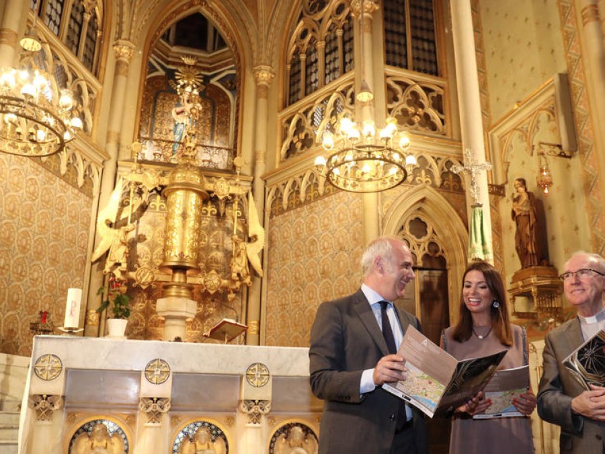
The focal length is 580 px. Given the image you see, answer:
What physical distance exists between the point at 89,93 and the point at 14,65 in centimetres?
225

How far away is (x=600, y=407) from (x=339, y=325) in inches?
45.8

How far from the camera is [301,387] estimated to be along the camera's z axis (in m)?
4.81

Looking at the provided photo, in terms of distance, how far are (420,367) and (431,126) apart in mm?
8525

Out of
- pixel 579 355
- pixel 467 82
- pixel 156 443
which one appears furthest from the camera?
pixel 467 82

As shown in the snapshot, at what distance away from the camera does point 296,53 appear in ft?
39.2

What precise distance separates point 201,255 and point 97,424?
6.08m

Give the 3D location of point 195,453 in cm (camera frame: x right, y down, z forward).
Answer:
(-80, 171, 438)

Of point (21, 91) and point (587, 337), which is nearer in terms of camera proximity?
point (587, 337)

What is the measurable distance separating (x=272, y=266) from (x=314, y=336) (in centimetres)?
783

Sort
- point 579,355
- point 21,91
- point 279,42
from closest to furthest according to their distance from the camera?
point 579,355
point 21,91
point 279,42

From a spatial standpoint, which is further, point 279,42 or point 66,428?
point 279,42

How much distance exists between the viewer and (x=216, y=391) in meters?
4.58

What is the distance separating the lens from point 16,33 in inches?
323

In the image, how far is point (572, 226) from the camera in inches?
288

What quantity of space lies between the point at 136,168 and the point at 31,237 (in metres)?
2.47

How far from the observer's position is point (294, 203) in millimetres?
10364

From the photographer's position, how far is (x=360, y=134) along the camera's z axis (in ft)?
29.2

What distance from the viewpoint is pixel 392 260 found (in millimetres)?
2590

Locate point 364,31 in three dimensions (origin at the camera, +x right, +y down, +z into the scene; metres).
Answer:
(1.08, -3.40, 10.04)

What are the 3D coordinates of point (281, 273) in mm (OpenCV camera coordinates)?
(-359, 818, 10205)

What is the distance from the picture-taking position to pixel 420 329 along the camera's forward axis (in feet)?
9.39

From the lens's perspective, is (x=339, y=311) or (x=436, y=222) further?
(x=436, y=222)
